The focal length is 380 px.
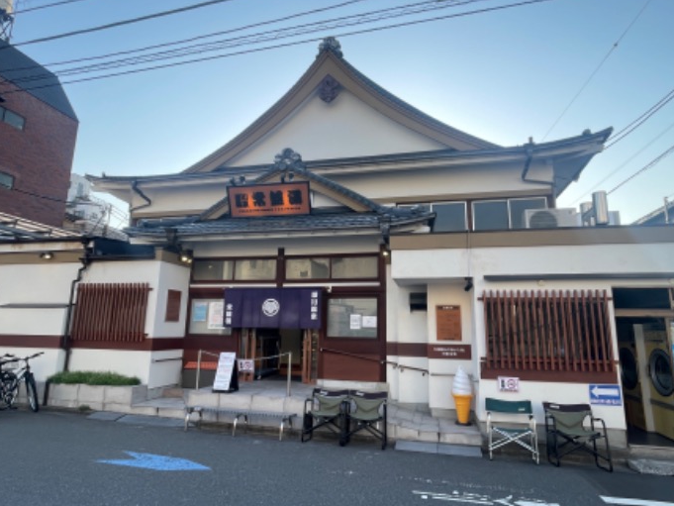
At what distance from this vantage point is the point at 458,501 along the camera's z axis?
14.9ft

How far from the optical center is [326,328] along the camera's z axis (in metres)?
9.63

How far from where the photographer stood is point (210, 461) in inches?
225

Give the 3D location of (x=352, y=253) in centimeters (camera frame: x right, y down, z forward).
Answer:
(41, 2, 979)

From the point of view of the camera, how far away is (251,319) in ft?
31.8

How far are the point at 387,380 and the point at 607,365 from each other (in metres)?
4.40

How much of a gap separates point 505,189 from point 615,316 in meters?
4.29

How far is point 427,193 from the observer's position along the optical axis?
414 inches

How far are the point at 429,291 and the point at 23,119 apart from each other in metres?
23.9

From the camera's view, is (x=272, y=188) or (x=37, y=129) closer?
(x=272, y=188)

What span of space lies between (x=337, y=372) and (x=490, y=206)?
19.2 ft

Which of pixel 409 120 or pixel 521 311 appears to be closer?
pixel 521 311

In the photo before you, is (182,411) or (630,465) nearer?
(630,465)

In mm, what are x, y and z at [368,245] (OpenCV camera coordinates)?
(806, -201, 9663)

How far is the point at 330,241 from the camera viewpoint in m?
9.85

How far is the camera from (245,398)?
793cm

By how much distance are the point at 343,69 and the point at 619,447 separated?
11.6 metres

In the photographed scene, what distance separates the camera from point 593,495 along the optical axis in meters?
4.82

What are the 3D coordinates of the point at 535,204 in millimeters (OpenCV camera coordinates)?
(5122, -1249, 9773)

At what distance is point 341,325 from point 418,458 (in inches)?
155

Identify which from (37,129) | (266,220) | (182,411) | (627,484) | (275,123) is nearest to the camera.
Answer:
(627,484)

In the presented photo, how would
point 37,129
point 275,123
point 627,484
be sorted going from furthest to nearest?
point 37,129 → point 275,123 → point 627,484

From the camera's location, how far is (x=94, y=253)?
10.1 m
